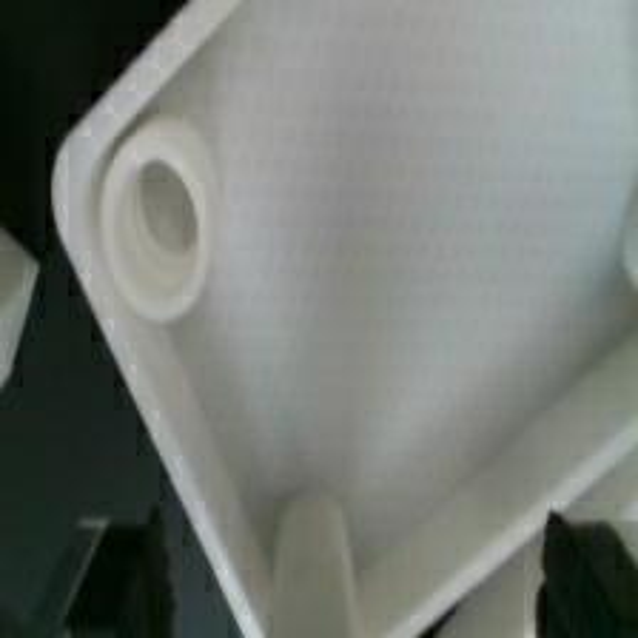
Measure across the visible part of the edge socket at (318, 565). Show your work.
Real size ≈ 3.0 cm
Opposite edges: (274, 565), (351, 565)
Size in pixels = 351 - 274 = 77 px
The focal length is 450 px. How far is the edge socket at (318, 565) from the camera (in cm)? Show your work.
Depth = focal length × real size / size in pixels = 450 × 3.0 / 77 = 17.5 cm
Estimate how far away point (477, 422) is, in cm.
19.7
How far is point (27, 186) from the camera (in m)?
0.164
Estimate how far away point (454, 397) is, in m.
0.193
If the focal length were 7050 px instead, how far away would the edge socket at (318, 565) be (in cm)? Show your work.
Depth = focal length × real size / size in pixels = 7050 × 3.0 / 77 = 274.7 cm
